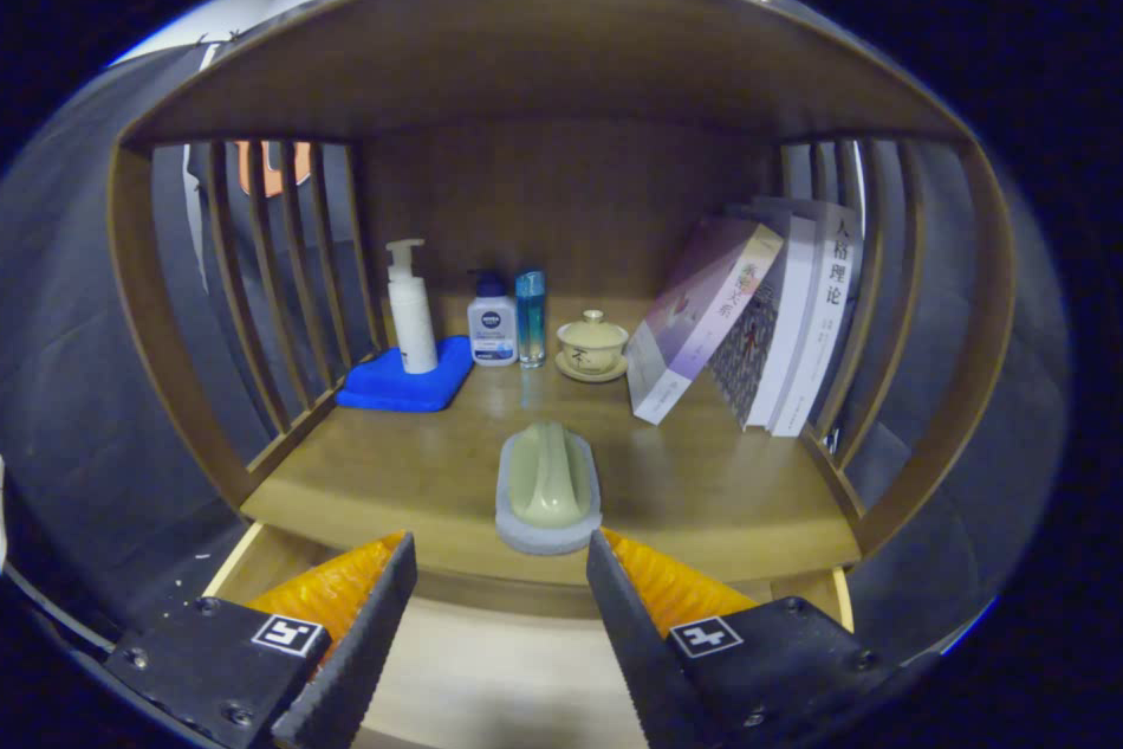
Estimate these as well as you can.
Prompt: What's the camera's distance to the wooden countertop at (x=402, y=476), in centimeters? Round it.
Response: 31cm

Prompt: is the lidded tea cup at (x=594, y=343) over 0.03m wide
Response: yes

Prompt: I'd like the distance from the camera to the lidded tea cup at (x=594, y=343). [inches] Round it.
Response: 16in

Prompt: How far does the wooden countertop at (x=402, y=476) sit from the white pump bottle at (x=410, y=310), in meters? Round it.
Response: 0.22m

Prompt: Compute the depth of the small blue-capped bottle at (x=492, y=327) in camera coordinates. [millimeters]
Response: 460mm

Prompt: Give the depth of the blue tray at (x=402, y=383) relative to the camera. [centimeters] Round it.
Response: 41cm

